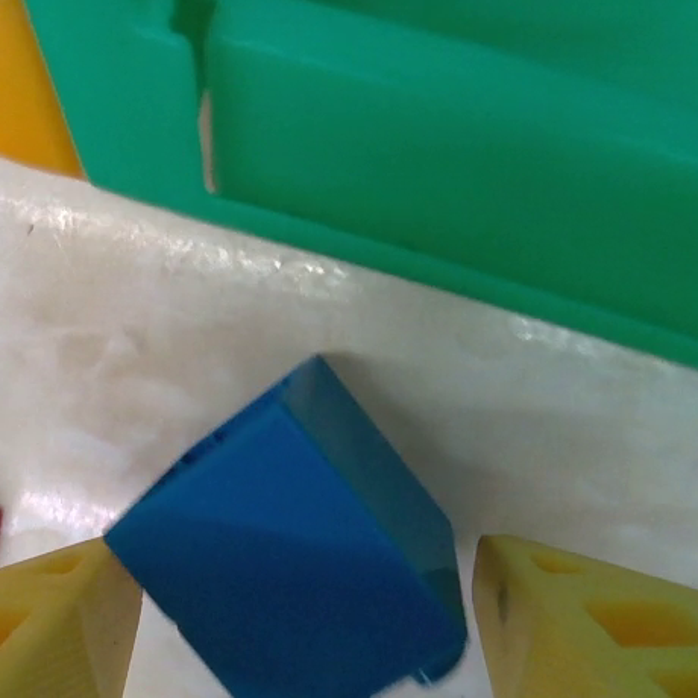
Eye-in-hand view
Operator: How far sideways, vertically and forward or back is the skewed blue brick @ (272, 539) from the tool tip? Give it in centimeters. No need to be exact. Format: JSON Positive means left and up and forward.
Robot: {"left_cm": 0, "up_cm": 2, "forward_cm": -1}
